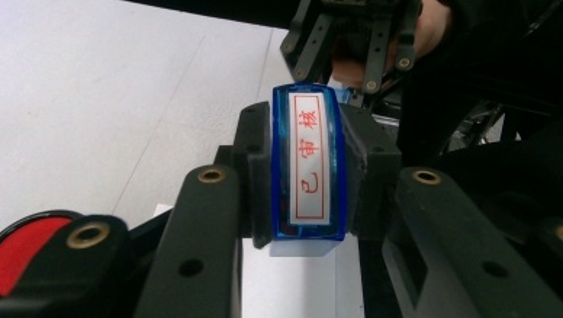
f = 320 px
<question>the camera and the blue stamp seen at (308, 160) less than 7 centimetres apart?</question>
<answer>No</answer>
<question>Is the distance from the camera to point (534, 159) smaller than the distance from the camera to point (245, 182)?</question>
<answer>No</answer>
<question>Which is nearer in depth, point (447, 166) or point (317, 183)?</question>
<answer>Point (317, 183), by the look of it.</answer>
